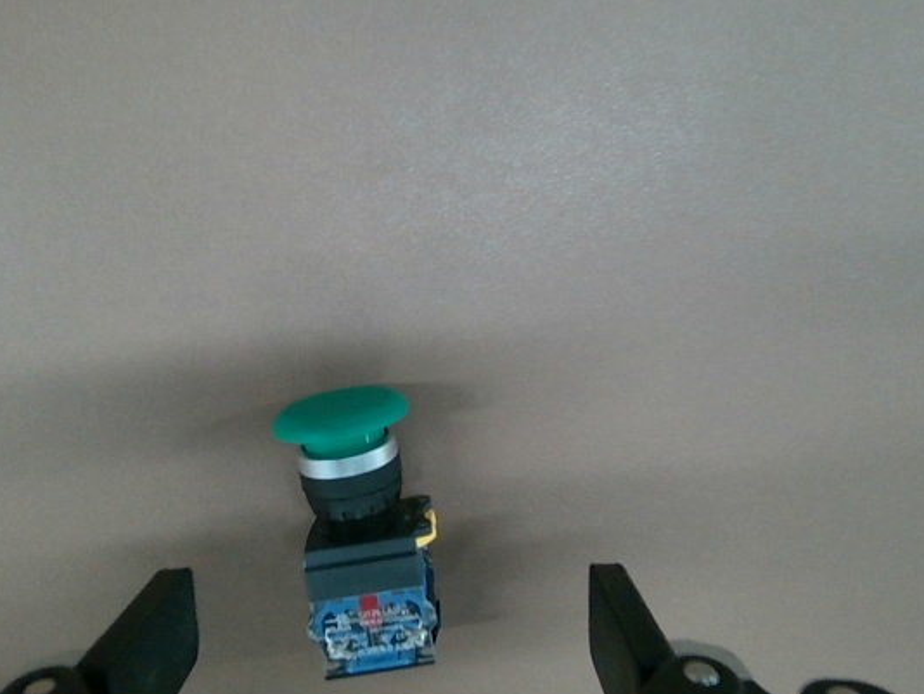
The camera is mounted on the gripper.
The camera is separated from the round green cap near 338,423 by 19cm.
